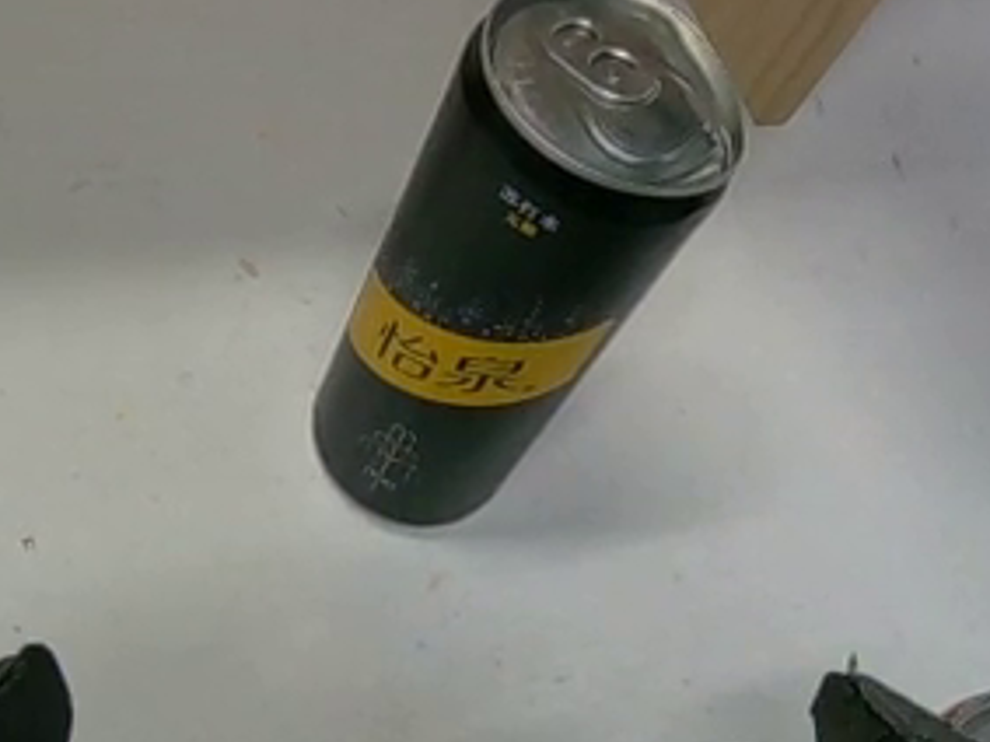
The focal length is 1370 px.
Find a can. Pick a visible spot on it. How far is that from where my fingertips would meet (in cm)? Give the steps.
Where the fingertips would meet: pixel (433, 697), depth ≈ 14.9 cm
Can: pixel (582, 141), depth ≈ 25.2 cm
Forward = object depth − fingertip depth = 25.2 − 14.9 = 10.3 cm
Right of the fingertips ≈ 2.3 cm
Down from the fingertips ≈ -9.0 cm
Straight-line distance = √(forward² + right² + down²) = √(10.3² + 2.3² + (-9.0)²) = 13.9 cm
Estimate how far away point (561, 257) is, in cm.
26.6
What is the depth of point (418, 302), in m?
0.296
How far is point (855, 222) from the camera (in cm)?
48.5
